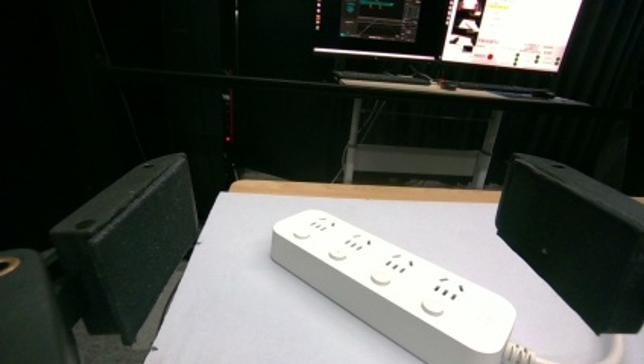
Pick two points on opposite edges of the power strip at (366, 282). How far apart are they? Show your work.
Actual span ~ 18.7 cm
Endpoints: (274, 238), (503, 348)
Span in pixels = sqrt((503 - 274)**2 + (348 - 238)**2) = 254 px
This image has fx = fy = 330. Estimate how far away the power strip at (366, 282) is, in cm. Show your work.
Distance = focal length * actual span / span in pixels = 330 * 18.7 / 254 = 24.3 cm
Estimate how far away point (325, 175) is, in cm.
221.3
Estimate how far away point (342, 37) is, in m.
1.602
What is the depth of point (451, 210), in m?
0.448
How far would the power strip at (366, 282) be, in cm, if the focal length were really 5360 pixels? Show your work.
Distance = focal length * actual span / span in pixels = 5360 * 18.7 / 254 = 394.6 cm
